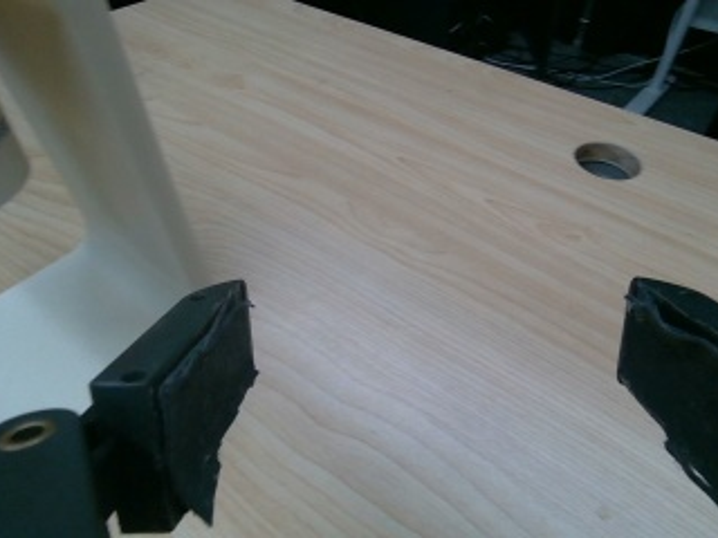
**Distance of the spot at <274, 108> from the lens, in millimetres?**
415

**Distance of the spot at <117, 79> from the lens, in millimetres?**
161

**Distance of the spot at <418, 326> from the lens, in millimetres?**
258

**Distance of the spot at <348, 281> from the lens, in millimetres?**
281

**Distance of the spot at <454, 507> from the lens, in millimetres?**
194

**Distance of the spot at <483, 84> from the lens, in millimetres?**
442

